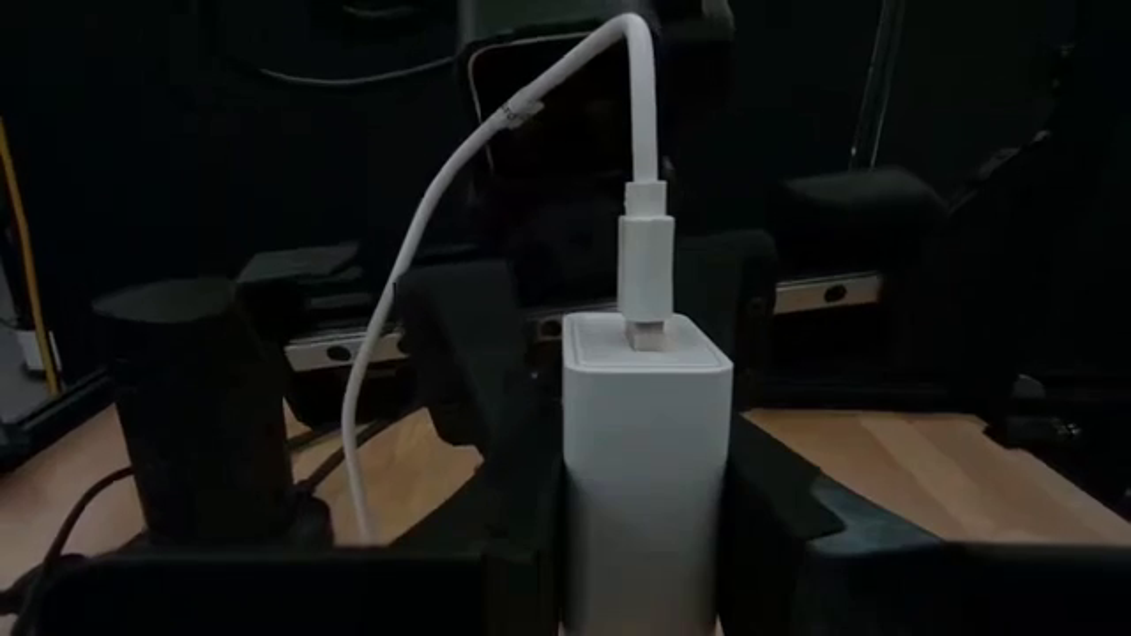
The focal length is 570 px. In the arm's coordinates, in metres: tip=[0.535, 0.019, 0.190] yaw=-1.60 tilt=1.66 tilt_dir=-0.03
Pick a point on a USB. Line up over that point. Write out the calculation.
USB: pixel (645, 265)
Where the gripper would land: (622, 423)
Offset right in the picture ≈ 0.000 m
Offset up in the picture ≈ -0.018 m (measured parallel to the ground, though from here the point appears above the landing spot)
Picture right, in the arm's axes = (cos(yaw), sin(yaw)) = (cos(-1.60), sin(-1.60)) = (-0.029, -1.000)
Picture up, in the arm's axes = (-sin(yaw), cos(yaw)) = (1.000, -0.029)
Move = offset right · picture right + offset up · picture up = 0.000 · (-0.029, -1.000) + (-0.018) · (1.000, -0.029) = (-0.018, 0.001) m
New position = tip + move = (0.535, 0.019) + (-0.018, 0.001) = (0.517, 0.020) m
Length of the move = √((-0.018)² + 0.001²) = 0.018 m
Lined up before moving (within 0.02 m)? 0.018 < 0.02, so yes
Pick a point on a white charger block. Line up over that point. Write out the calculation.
White charger block: pixel (645, 469)
Where the gripper would land: (622, 423)
Offset right in the picture ≈ 0.000 m
Offset up in the picture ≈ -0.031 m
Picture right, in the arm's axes = (cos(yaw), sin(yaw)) = (cos(-1.60), sin(-1.60)) = (-0.029, -1.000)
Picture up, in the arm's axes = (-sin(yaw), cos(yaw)) = (1.000, -0.029)
Move = offset right · picture right + offset up · picture up = 0.000 · (-0.029, -1.000) + (-0.031) · (1.000, -0.029) = (-0.031, 0.001) m
New position = tip + move = (0.535, 0.019) + (-0.031, 0.001) = (0.504, 0.020) m
Length of the move = √((-0.031)² + 0.001²) = 0.031 m
Lined up before moving (within 0.02 m)? 0.031 ≥ 0.02, so no
